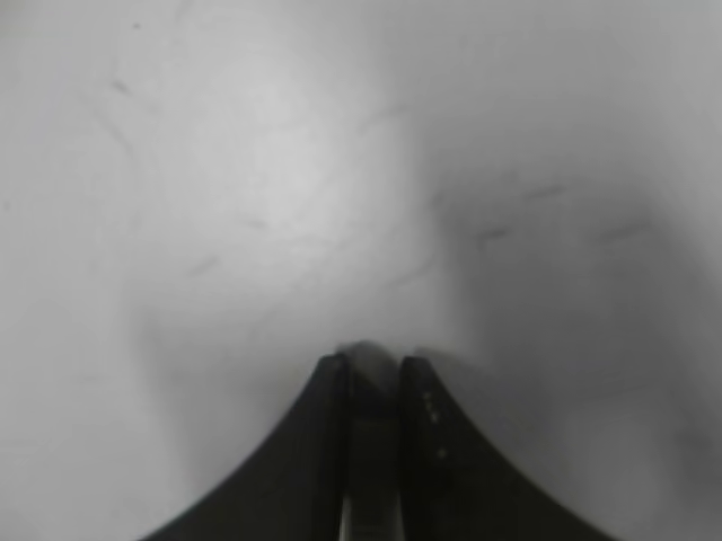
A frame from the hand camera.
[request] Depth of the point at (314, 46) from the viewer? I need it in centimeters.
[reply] About 11.4cm.
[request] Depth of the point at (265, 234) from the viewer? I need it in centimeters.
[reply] About 12.2cm.
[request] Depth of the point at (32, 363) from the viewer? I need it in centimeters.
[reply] About 13.2cm.
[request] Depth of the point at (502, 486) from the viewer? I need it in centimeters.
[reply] About 7.3cm.
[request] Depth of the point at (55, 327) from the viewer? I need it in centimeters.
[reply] About 13.0cm.
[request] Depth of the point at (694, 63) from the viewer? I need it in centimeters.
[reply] About 10.9cm.
